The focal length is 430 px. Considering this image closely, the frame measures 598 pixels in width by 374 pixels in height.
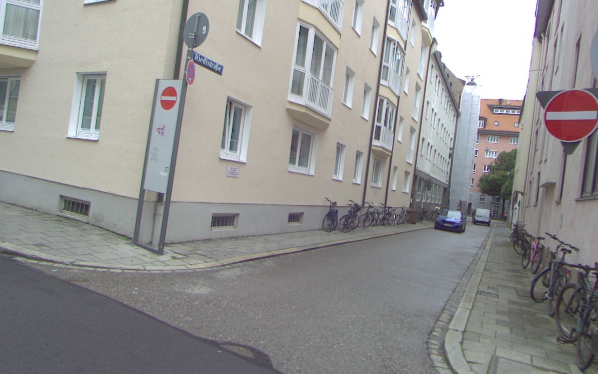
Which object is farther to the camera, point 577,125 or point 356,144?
point 356,144

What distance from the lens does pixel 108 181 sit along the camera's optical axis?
8.36 meters

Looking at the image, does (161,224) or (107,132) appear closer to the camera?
(161,224)

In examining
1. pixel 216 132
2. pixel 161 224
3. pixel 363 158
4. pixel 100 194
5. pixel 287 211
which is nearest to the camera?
pixel 161 224

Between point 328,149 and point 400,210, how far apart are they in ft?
44.4

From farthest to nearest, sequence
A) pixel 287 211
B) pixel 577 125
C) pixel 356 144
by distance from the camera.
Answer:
pixel 356 144
pixel 287 211
pixel 577 125

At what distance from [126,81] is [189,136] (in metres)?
1.61

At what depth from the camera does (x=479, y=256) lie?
1588 centimetres

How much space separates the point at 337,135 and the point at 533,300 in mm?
9258

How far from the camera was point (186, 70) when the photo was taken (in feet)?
26.5

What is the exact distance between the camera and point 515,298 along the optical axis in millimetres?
8069

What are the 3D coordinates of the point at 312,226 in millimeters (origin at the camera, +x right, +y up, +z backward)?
(466, -1288, -14772)

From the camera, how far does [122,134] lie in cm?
822

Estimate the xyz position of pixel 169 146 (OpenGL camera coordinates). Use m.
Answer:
(-2.20, 0.67, -7.29)

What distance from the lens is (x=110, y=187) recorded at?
8298mm

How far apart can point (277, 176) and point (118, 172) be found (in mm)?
4808

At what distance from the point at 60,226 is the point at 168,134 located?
9.43ft

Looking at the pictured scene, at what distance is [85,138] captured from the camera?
8.76 m

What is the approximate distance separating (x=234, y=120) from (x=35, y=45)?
4.94 meters

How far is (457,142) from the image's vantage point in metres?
51.0

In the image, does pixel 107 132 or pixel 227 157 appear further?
pixel 227 157

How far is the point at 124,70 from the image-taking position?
825 centimetres

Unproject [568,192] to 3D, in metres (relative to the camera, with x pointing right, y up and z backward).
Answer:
(6.03, -0.12, -9.75)
